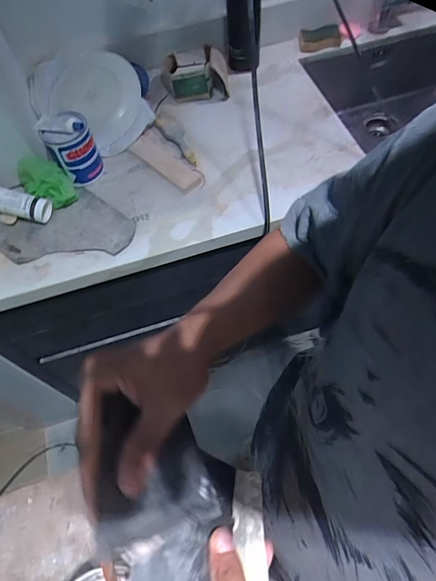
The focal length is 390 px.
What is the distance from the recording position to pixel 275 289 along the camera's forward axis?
0.418 m

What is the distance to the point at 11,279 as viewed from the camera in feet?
2.571

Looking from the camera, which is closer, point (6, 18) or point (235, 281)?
point (235, 281)

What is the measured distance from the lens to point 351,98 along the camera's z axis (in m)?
1.167

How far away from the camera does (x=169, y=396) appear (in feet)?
0.938

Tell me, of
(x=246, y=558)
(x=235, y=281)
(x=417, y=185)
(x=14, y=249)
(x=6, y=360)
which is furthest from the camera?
(x=6, y=360)

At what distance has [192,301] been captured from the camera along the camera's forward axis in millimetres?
1056

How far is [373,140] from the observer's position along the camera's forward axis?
1246 mm

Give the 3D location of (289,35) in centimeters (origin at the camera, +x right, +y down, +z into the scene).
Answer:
(19.1, -68.2, 104.8)

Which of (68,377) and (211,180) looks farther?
(68,377)

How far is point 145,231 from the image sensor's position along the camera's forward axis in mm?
815

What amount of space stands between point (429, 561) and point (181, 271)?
70.3 centimetres

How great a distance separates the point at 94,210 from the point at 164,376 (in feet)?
2.130

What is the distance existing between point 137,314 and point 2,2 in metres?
0.729

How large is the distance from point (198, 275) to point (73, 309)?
0.298 meters

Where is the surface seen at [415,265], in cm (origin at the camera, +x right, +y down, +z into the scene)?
(12.7, -1.6, 25.3)

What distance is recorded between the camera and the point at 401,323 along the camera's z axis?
0.260 metres

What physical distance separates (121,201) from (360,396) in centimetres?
69.0

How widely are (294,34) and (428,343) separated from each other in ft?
3.578

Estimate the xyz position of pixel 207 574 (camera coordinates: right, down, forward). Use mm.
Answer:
(-8, 199, 275)

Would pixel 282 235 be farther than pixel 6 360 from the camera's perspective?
No

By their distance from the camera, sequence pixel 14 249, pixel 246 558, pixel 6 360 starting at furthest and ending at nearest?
pixel 6 360 → pixel 14 249 → pixel 246 558

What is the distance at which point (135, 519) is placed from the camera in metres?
0.255
